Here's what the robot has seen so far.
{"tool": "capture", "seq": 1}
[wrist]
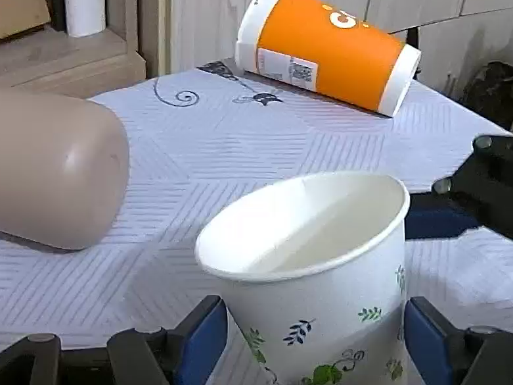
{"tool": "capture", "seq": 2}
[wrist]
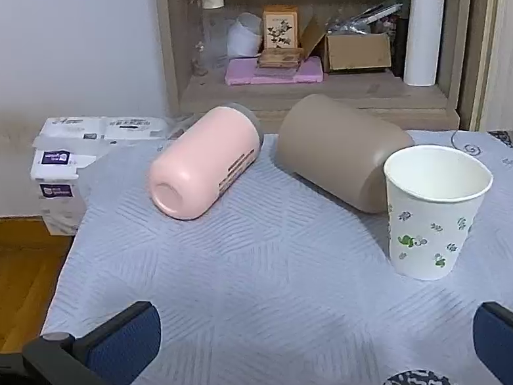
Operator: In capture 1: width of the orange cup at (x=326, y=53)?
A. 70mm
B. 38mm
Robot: A
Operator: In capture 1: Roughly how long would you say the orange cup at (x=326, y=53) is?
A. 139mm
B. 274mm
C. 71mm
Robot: A
